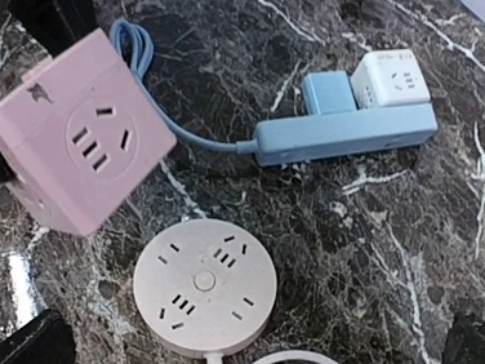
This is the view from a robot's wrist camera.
Scanning upward from the bottom edge of the image, which of the cube located at (x=78, y=131) or the white adapter located at (x=394, y=76) do you hit first?
The cube.
If the cube located at (x=78, y=131) were slid straight toward the white adapter located at (x=394, y=76), would it move left or right across the image?
Right.
When rendering a z-buffer whose values increase with distance from the camera, which has the smaller value, the round socket located at (x=204, y=288) or the cube located at (x=78, y=131)?
The cube.
To look directly at the white adapter located at (x=394, y=76), should a person facing the camera head-on turn right or left?
Left.
Would moving the blue adapter located at (x=325, y=92) a bit to the right, as the camera sees it, bring it sideways closer to the round socket located at (x=204, y=288)?
No.
If a robot told to pick up whichever of the blue adapter located at (x=325, y=92) or the round socket located at (x=204, y=288) is on the right grabbed the wrong one, which did it grab?
The round socket.
